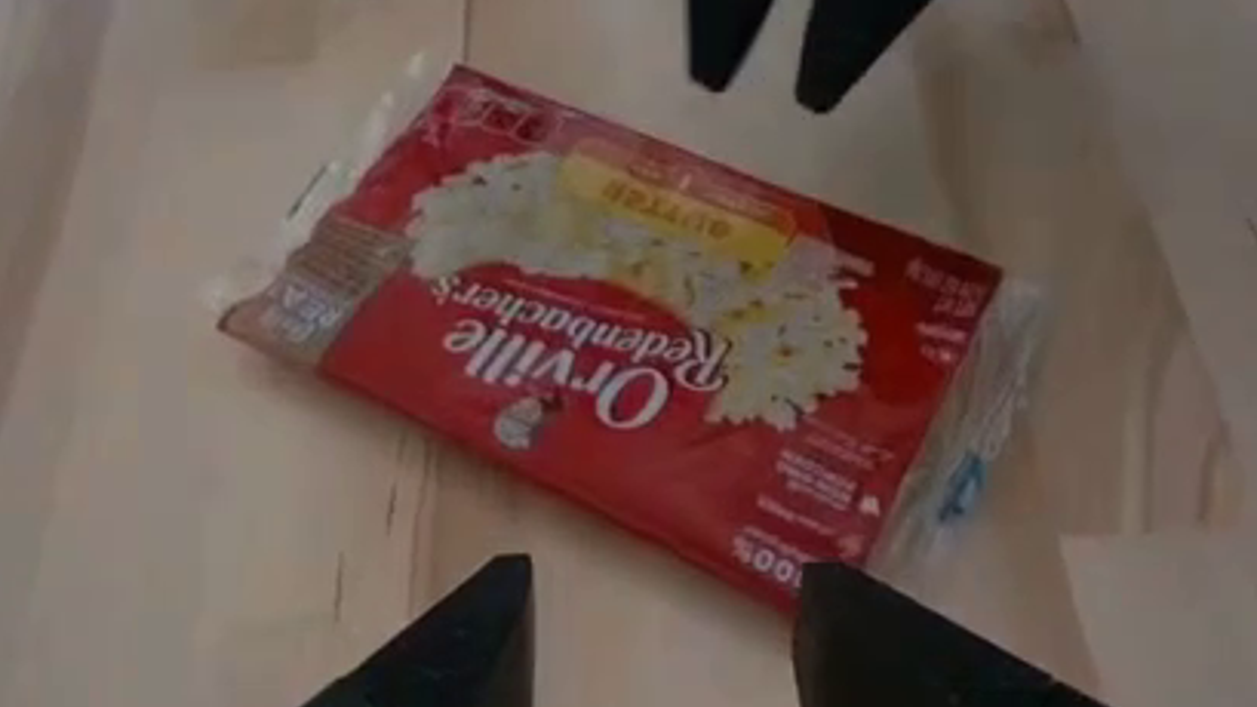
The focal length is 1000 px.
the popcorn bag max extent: 191 mm
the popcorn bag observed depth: 229 mm
